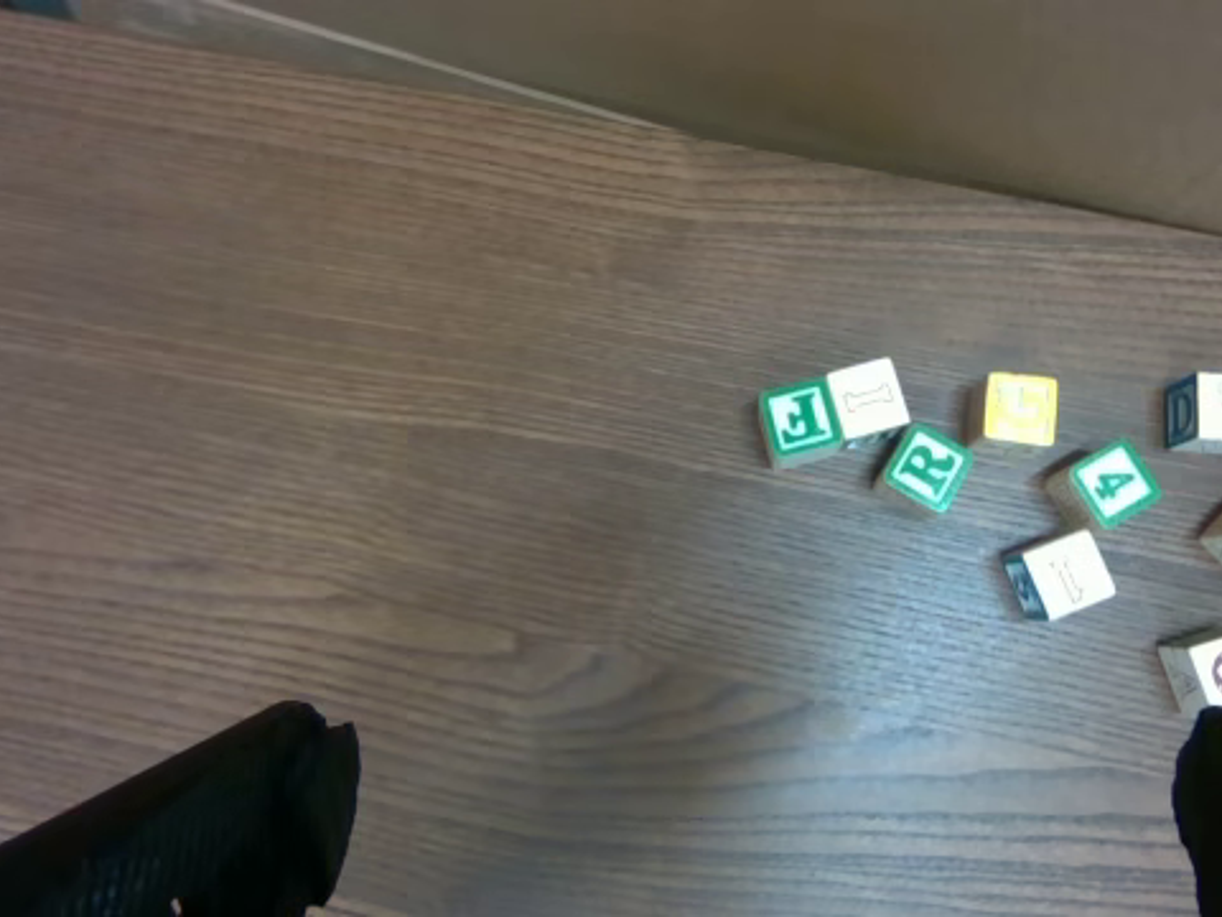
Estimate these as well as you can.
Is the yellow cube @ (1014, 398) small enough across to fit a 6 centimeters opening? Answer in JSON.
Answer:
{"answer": true}
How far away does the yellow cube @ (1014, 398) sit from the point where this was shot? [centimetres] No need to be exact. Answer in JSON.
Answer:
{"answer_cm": 36}
